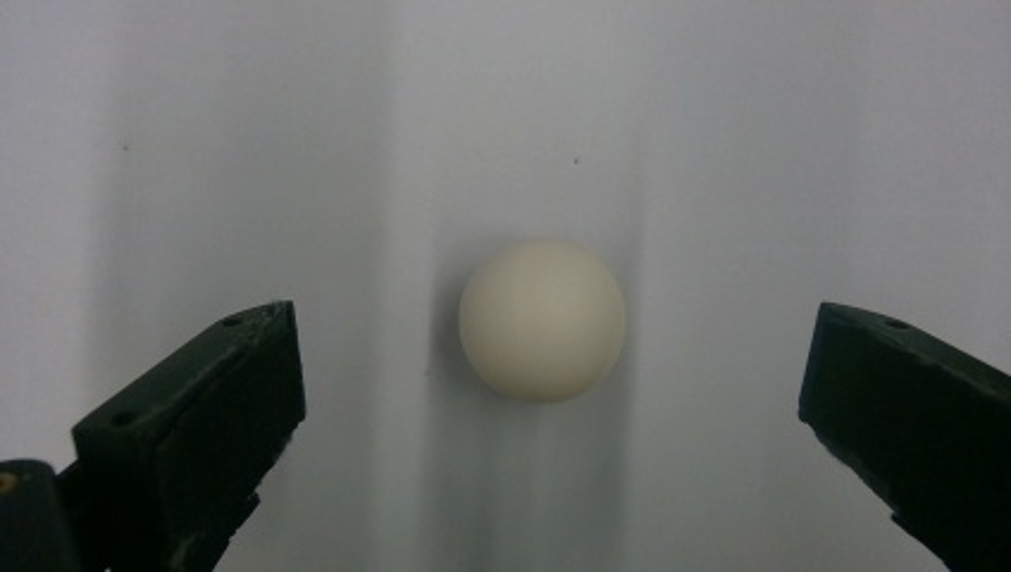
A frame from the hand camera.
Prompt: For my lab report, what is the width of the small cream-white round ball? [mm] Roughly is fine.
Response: I'd estimate 40 mm.

